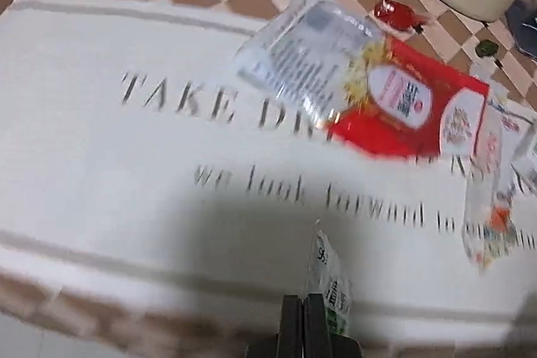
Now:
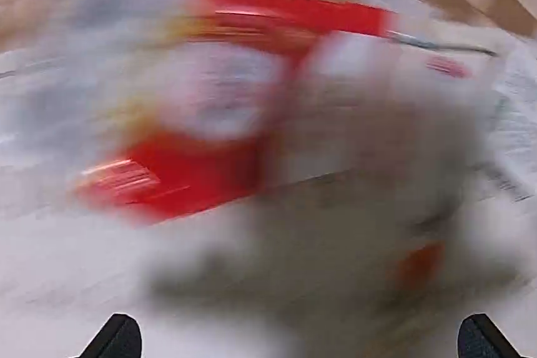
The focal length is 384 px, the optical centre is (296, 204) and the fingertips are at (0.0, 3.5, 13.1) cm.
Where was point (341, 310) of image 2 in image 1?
[464, 230]
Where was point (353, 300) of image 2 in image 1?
[470, 226]
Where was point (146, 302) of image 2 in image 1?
[363, 200]
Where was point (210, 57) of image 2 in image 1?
[398, 78]
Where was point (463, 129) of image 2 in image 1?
[520, 155]
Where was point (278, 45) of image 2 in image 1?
[432, 85]
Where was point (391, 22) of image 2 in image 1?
[483, 91]
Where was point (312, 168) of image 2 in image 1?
[450, 154]
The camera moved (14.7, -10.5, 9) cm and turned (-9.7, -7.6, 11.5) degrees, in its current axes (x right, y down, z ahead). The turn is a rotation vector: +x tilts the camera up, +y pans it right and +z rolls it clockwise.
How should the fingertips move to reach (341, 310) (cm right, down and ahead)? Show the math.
Match in image 1: (464, 230)
Lens distortion: too large to triangulate
Depth ~ 16.7 cm
Right of the camera ~ 2.0 cm
Down from the camera ~ 4.8 cm
Offset = (right, down, depth) - fingertips = (2.0, 4.8, 16.7) - (0.0, 3.5, 13.1) = (2.0, 1.3, 3.6) cm
Between the fingers? no
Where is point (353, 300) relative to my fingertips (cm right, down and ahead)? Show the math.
Match in image 1: (470, 226)
Lens distortion: noticeable, but triangulation still works here
With the camera's turn undone = (470, 226) rotated by (9.7, 7.6, -11.5) degrees = (532, 117)
Disparity in y = 117 - 300 = -183 px
Pixels from centre = 117 - 204 = -87 px
Depth = (focal length * move down - pixels from centre * move ahead) / disparity = (384 * (-10.5) - (-87) * 9) / (-183) = (-4032 - (-783)) / (-183) = -3249 / (-183) = 17.8 cm
Right of the camera ~ 2.7 cm
Down from the camera ~ 4.6 cm
Offset = (right, down, depth) - fingertips = (2.7, 4.6, 17.8) - (0.0, 3.5, 13.1) = (2.7, 1.1, 4.7) cm
Between the fingers? no
